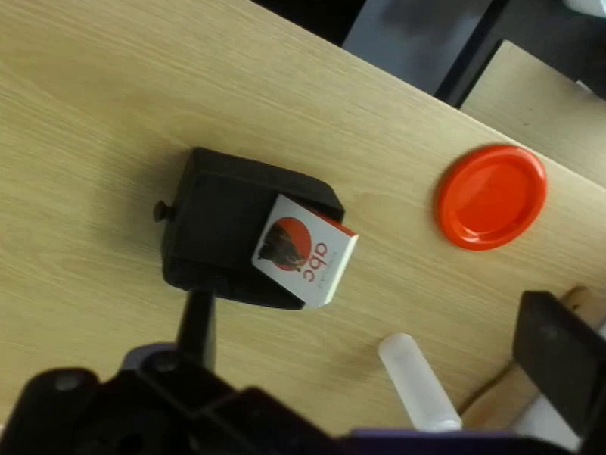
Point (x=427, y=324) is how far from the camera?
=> 0.77 m.
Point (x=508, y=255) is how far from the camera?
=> 0.74 m.
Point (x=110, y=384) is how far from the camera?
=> 0.11 m.
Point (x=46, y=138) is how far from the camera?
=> 0.56 m.
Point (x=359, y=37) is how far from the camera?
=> 1.02 m.
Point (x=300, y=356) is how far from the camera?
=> 0.76 m.
